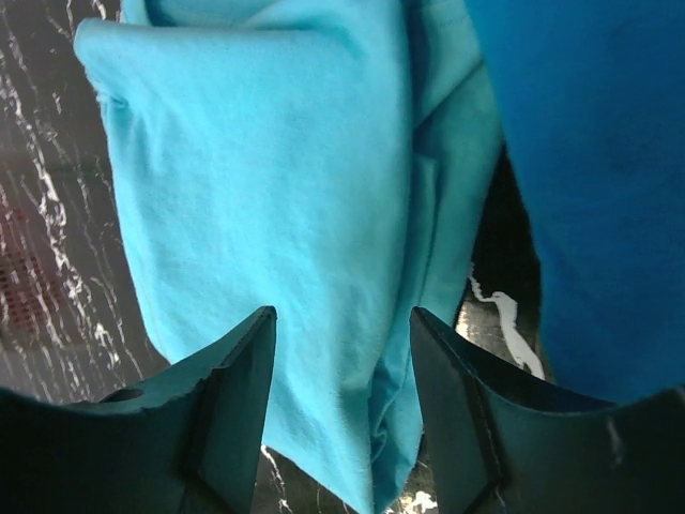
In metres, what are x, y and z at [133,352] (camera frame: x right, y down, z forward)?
(-0.179, 0.076, 0.348)

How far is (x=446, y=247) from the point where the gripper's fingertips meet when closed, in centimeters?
4.5

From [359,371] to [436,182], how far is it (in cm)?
7.8

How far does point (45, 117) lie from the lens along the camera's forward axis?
1.107 ft

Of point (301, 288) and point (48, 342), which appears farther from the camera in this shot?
point (48, 342)

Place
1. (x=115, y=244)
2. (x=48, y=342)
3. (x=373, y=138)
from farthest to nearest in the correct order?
(x=48, y=342) → (x=115, y=244) → (x=373, y=138)

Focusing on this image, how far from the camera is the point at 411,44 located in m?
0.132

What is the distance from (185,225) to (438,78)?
0.138 meters

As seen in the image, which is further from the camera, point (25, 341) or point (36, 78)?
point (25, 341)

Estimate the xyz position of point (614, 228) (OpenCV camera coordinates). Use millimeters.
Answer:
(48, -6, 75)

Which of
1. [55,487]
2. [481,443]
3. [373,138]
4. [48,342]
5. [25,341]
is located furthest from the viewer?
[25,341]

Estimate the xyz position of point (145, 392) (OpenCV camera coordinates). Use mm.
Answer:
(-36, 24, 75)

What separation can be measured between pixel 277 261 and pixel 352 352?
0.051 meters

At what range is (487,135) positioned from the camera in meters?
0.132

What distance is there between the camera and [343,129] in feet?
0.481

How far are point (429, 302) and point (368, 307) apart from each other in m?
0.023

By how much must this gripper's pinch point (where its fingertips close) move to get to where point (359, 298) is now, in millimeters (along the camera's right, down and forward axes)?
(6, -5, 12)

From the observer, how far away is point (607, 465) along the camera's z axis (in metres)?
0.044

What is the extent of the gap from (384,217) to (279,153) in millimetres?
52

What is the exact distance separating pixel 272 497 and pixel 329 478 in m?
0.116

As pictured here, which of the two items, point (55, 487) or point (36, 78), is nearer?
point (55, 487)

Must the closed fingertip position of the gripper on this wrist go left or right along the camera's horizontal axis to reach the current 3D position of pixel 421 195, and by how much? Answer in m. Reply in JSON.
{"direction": "right", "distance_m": 0.027}

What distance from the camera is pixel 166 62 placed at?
0.564 ft

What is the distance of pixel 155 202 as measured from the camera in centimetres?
20.9

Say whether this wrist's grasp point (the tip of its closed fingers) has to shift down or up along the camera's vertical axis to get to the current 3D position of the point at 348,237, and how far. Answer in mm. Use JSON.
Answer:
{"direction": "up", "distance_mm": 28}

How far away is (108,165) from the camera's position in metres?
0.296

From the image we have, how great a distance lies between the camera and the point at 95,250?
0.343 metres
